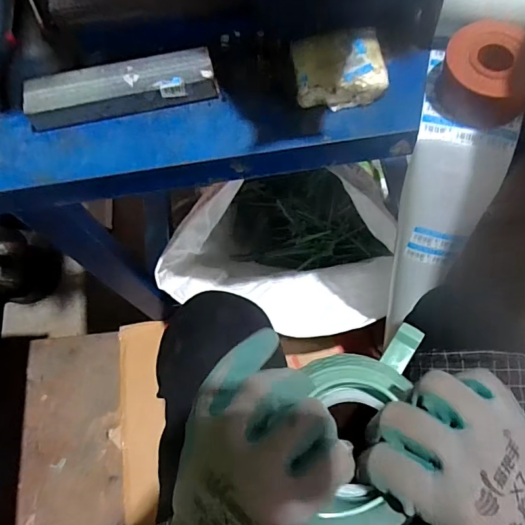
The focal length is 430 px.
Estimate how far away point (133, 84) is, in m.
0.455
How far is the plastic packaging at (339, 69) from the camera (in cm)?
47.7
